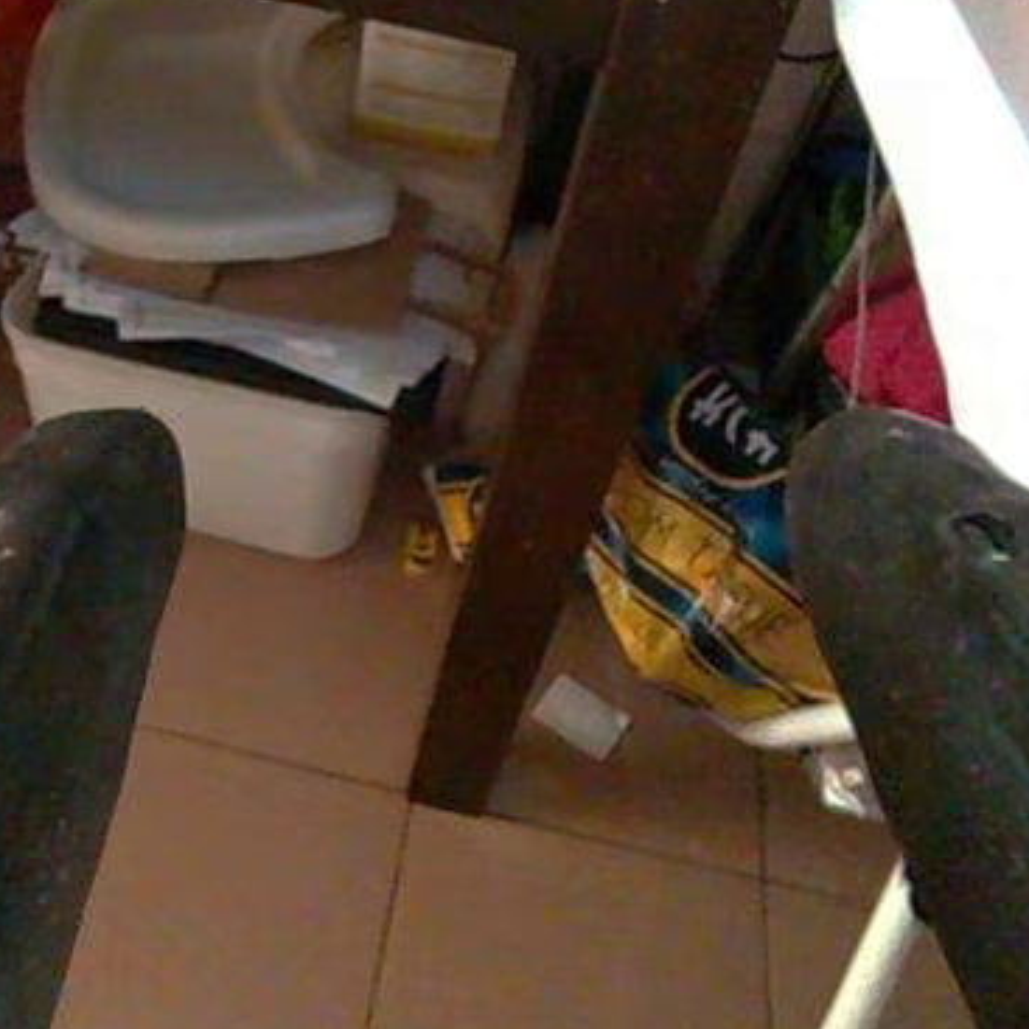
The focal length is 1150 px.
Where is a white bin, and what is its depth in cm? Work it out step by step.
Position in the image: (281, 472)
Edge pixels: (14, 355), (367, 506)
Apparent size = sqrt((367 - 14)**2 + (506 - 355)**2) = 384 px
Actual size ~ 30.3 cm
Depth = focal length * actual size / apparent size = 1150 * 30.3 / 384 = 90.7 cm
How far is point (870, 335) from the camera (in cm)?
91.7
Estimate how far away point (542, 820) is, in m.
0.86
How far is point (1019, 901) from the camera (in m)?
0.07
